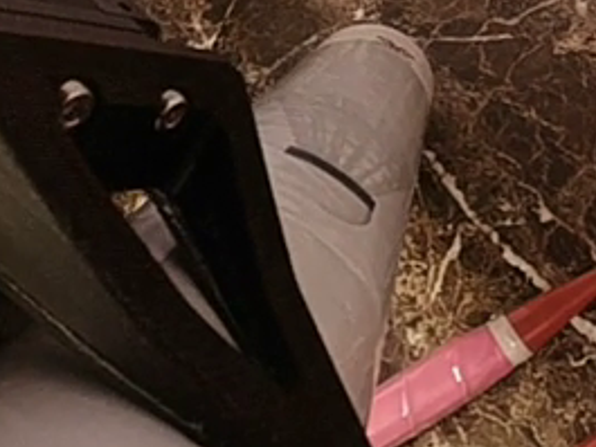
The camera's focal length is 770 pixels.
In camera coordinates, the point at [151, 115] has a depth of 11.5 cm.
The distance between the camera and the point at [73, 342] comes out to 9.2 cm.
Taking the point at [320, 131] as the reference, the point at [491, 198] is farther away by 11.1 cm.
Straight-line distance, the point at [491, 198] to the point at [118, 445]: 29.3 cm.
From the camera, the point at [525, 266] is more distant than the point at [174, 427] by 24.0 cm.
